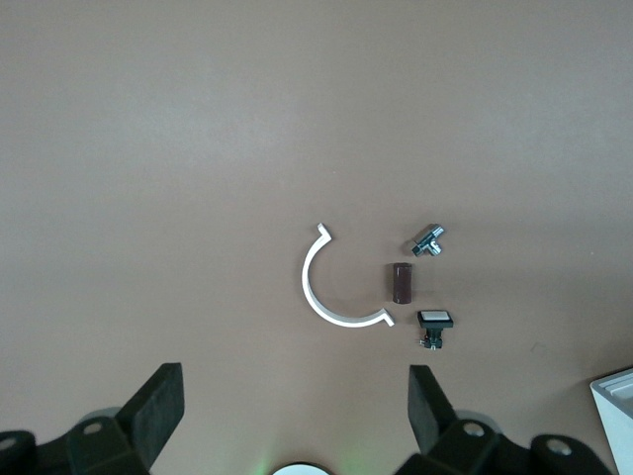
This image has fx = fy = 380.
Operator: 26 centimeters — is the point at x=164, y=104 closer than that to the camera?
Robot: nope
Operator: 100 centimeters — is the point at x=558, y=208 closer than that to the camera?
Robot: yep
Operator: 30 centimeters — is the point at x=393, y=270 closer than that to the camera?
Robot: nope
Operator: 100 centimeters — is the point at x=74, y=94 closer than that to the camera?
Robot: yep
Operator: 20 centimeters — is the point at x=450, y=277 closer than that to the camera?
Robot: nope
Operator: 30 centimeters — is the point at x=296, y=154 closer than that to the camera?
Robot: nope
